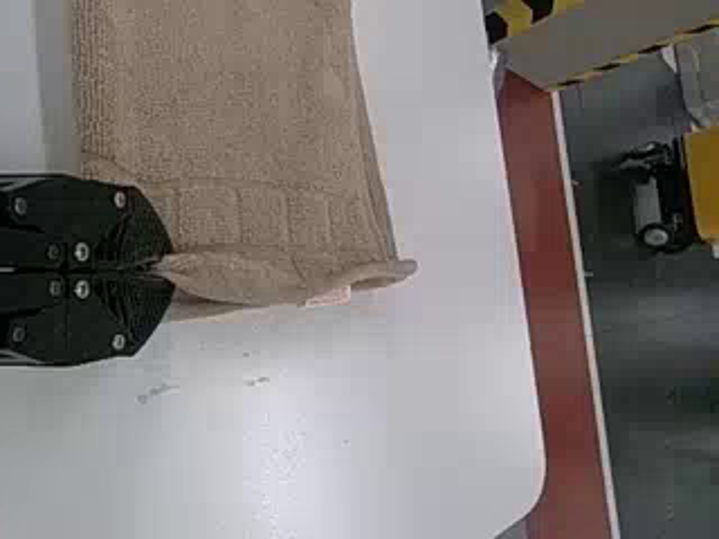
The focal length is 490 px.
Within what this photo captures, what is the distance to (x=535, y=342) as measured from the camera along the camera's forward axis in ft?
6.872

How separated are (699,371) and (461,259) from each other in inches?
169.11

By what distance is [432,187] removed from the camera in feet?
1.223

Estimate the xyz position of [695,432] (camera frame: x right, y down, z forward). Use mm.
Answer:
(2335, 1137, 3523)

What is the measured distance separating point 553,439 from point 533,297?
599mm

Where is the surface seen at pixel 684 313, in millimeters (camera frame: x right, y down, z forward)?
(2399, 325, 3739)

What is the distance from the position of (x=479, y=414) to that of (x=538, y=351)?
1853mm

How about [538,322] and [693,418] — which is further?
[693,418]

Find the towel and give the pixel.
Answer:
(230, 124)

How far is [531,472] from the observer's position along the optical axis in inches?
16.25

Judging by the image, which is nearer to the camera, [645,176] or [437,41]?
[437,41]

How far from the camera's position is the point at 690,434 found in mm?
3436

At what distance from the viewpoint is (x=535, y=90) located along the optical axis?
244.0 cm

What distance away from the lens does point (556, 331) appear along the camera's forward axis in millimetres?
2246

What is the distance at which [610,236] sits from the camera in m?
2.881

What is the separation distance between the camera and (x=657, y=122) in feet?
12.997

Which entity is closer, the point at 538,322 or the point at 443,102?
the point at 443,102

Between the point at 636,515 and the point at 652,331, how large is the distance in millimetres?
1144
